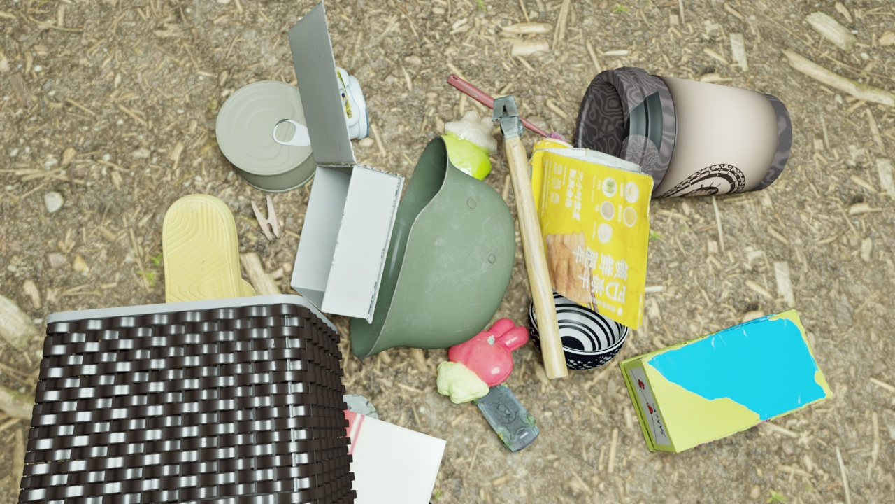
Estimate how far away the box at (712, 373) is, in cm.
79.9
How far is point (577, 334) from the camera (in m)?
0.763
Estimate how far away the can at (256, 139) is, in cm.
83.3
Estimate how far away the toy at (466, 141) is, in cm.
86.6
